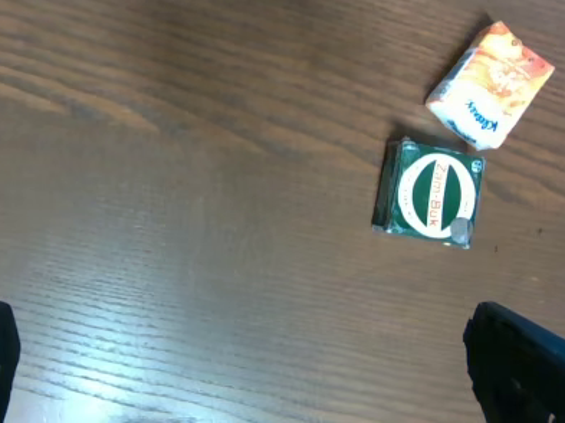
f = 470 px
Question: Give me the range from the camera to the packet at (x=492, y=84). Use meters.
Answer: 0.316

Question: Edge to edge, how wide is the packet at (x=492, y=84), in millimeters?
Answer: 76

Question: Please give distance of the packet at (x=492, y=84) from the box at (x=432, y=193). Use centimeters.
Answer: 8.6

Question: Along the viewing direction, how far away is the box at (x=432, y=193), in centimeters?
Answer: 31.0

